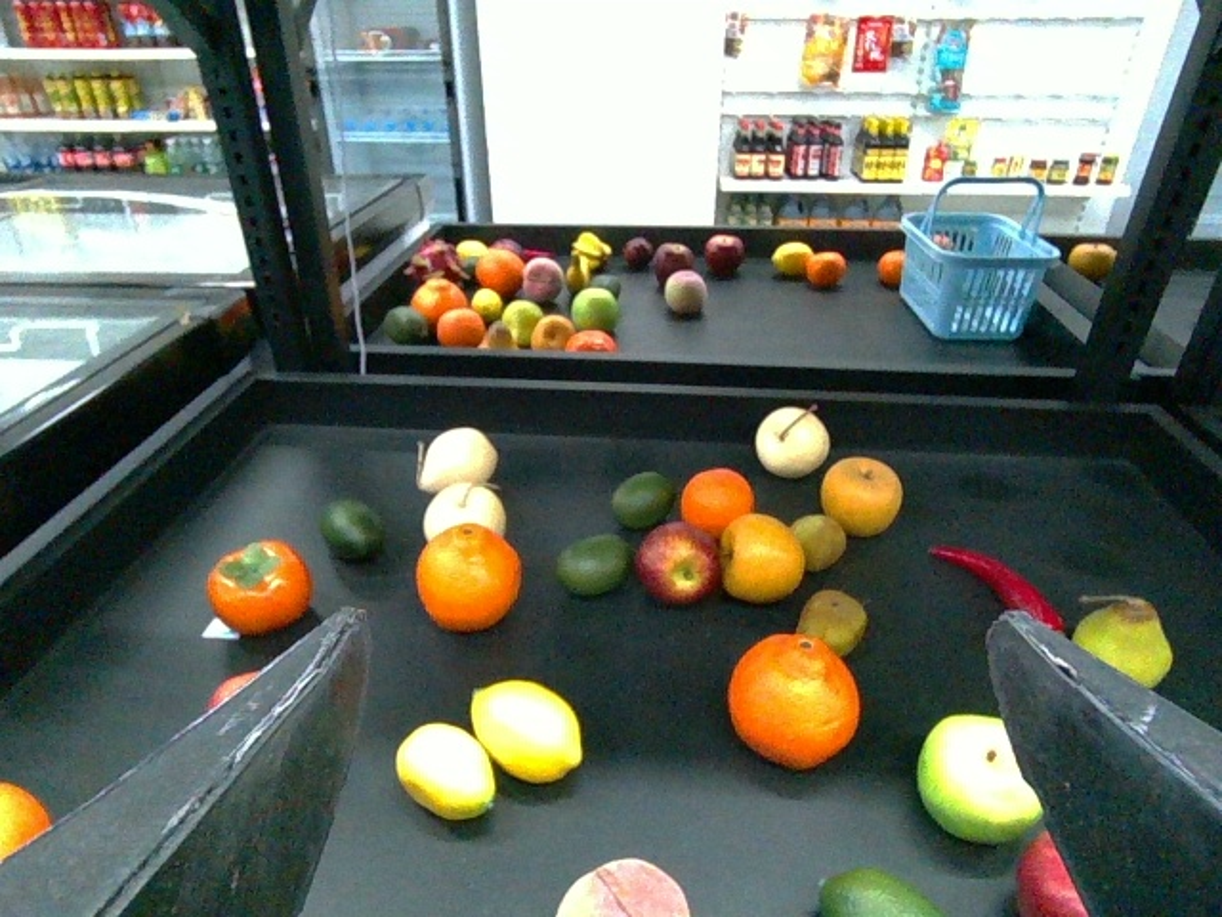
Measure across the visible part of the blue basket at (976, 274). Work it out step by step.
Real size ≈ 27.7 cm
Edges: (905, 258), (1058, 258)
Apparent size = 1058 − 905 = 153 px
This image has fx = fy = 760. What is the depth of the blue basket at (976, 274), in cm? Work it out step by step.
Depth = focal length × real size ÷ apparent size = 760 × 27.7 ÷ 153 = 137.6 cm
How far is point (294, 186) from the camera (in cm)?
97.2
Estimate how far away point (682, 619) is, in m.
0.725
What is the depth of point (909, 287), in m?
1.536
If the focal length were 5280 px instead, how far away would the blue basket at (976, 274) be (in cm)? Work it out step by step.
Depth = focal length × real size ÷ apparent size = 5280 × 27.7 ÷ 153 = 955.9 cm
